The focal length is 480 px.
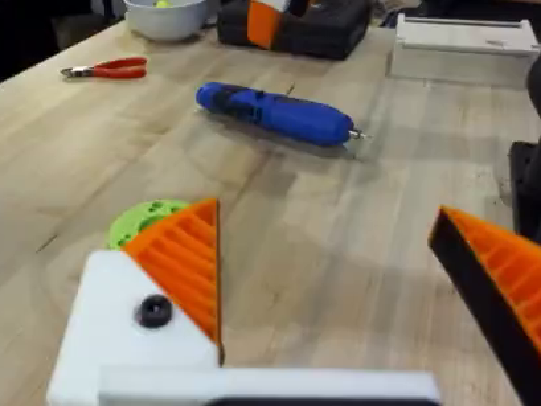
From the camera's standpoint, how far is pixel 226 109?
0.600m

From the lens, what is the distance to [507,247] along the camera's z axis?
182 millimetres

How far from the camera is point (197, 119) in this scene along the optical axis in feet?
2.020

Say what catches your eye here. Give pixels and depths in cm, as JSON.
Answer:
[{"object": "white bowl", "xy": [166, 11], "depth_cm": 78.4}]

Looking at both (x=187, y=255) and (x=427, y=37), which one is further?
(x=427, y=37)

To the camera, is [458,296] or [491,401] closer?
[491,401]

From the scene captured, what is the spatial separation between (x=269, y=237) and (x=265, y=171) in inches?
4.24

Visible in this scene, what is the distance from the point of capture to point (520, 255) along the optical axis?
0.180 meters

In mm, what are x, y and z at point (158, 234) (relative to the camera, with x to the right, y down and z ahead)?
(-39, 11, 163)

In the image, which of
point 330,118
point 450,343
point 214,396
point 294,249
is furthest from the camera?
point 330,118

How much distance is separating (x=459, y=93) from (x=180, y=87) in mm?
390

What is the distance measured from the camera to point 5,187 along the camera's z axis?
482 mm

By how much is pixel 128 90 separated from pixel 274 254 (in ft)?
1.304

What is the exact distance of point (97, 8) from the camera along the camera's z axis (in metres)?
2.572

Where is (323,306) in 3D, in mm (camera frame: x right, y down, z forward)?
(39, 79, 376)

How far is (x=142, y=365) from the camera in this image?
0.376 feet

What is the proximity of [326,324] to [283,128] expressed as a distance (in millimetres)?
269

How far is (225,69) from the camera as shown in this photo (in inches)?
29.76
